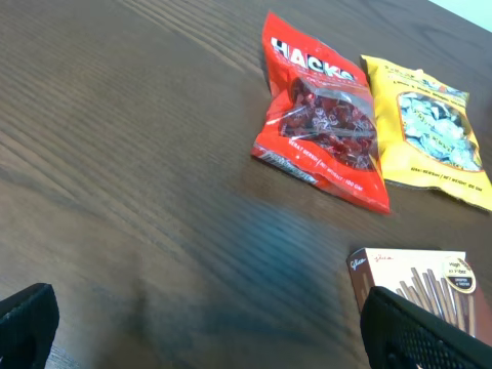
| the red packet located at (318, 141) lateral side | right |
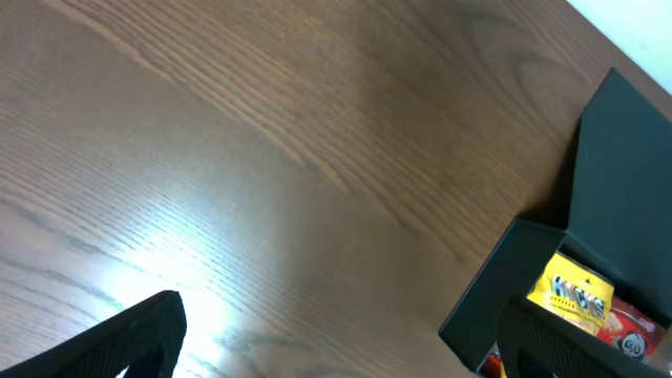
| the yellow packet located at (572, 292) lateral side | right |
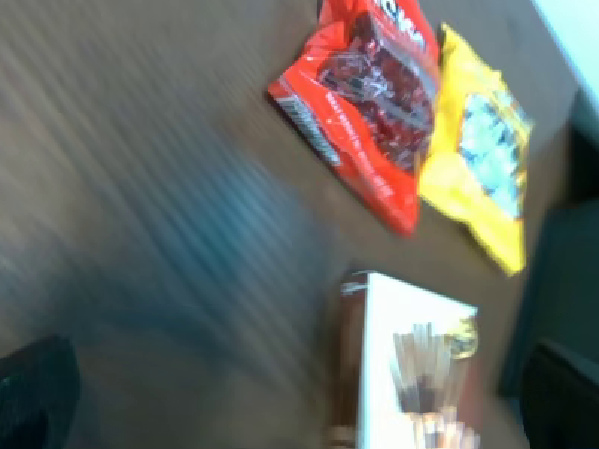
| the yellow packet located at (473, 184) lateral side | right |
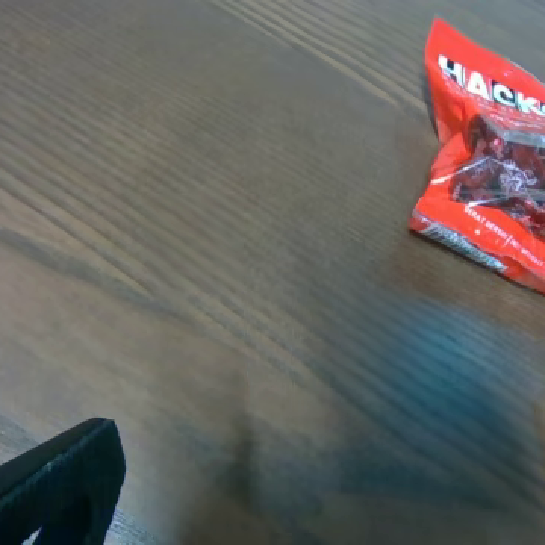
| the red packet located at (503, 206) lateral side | right |
